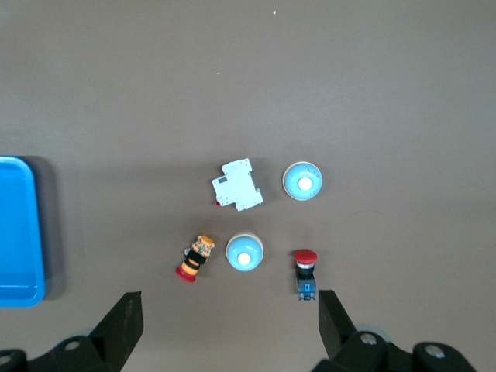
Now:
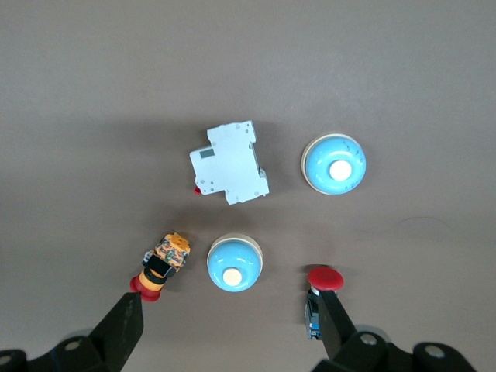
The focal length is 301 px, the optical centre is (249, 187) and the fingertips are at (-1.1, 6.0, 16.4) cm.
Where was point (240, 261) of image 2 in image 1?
[248, 249]
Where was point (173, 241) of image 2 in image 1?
[203, 239]
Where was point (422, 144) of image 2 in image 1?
[357, 163]
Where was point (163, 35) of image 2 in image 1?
[190, 111]
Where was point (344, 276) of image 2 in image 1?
[319, 255]
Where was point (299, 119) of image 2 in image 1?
[278, 154]
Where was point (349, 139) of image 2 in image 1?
[310, 164]
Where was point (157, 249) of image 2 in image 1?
[193, 245]
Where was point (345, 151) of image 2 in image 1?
[307, 172]
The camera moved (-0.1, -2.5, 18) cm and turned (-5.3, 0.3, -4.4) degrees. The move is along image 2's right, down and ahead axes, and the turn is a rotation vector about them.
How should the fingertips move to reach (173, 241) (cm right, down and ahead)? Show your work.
Match in image 1: (203, 239)
Lens distortion: small
Without the rotation = (203, 239) rotated by (5.3, -0.3, 4.4) degrees = (199, 207)
Disparity in y = 207 - 241 = -34 px
Pixels from centre = 207 - 187 = 20 px
Depth = (focal length × move down - pixels from centre × move ahead) / disparity = (301 × (-2.5) - 20 × 18) / (-34) = (-752.5 - 360) / (-34) = -1112.5 / (-34) = 32.7 cm
Right of the camera = (x - centre x) × depth / focal length = (173 - 249) × 32.7 / 301 = -8.3 cm
Down from the camera = (y - centre y) × depth / focal length = (241 - 187) × 32.7 / 301 = 5.9 cm
Offset = (right, down, depth) - fingertips = (-8.3, 5.9, 32.7) - (-1.1, 6.0, 16.4) = (-7.2, -0.1, 16.3) cm
Between the fingers? no
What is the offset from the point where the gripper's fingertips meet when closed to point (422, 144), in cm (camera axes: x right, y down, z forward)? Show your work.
Match in image 1: (357, 163)
Lens distortion: small
Without the rotation = (357, 163) rotated by (5.3, -0.3, 4.4) degrees = (359, 143)
Disparity in x = 359 - 422 = -63 px
Pixels from centre = 359 - 249 = 110 px
Depth = (focal length × move right - pixels from centre × move ahead) / disparity = (301 × (-0.1) - 110 × 18) / (-63) = (-30.1 - 1980) / (-63) = -2010.1 / (-63) = 31.9 cm
Right of the camera ≈ 18.5 cm
Down from the camera ≈ -4.6 cm
Offset = (right, down, depth) - fingertips = (18.5, -4.6, 31.9) - (-1.1, 6.0, 16.4) = (19.6, -10.6, 15.5) cm
Between the fingers? no
